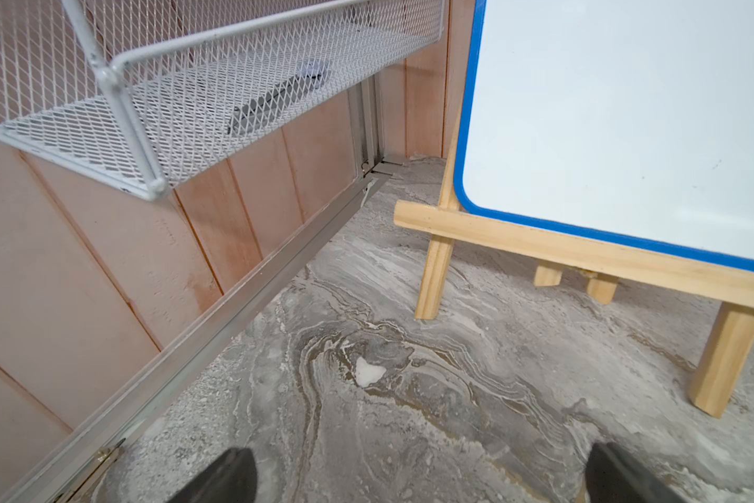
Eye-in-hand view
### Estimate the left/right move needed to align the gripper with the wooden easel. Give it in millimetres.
right 150

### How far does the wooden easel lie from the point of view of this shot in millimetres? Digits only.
161

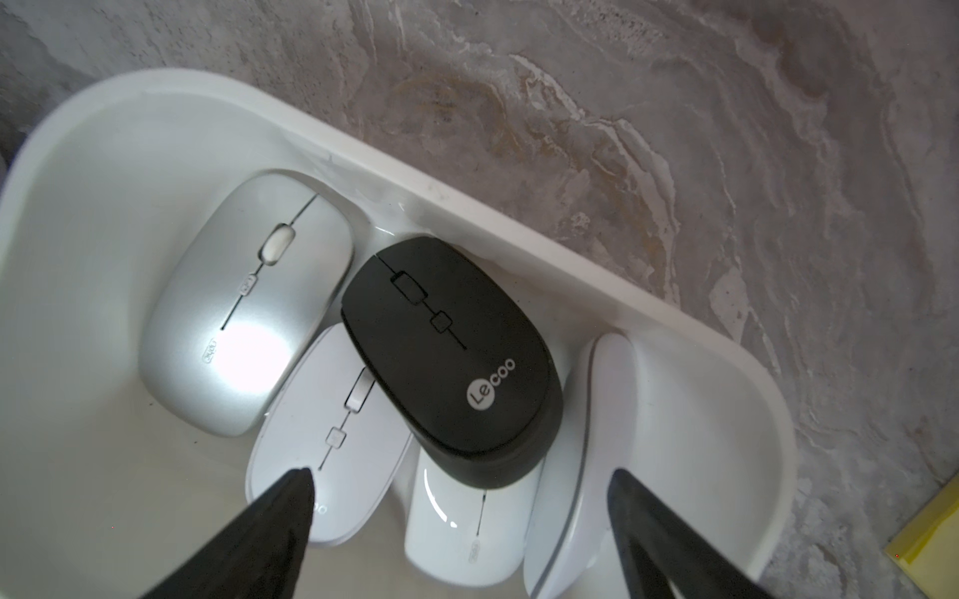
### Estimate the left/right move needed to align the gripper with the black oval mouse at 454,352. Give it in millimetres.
left 3

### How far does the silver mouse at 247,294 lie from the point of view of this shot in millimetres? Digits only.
137

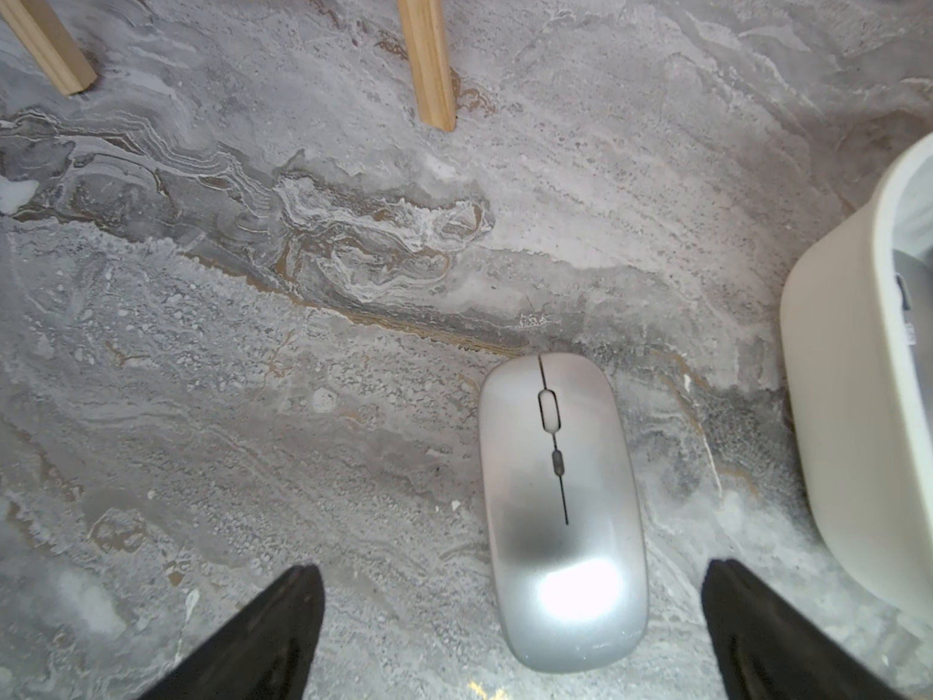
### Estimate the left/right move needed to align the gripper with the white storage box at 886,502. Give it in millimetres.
right 109

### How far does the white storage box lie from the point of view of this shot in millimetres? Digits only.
118

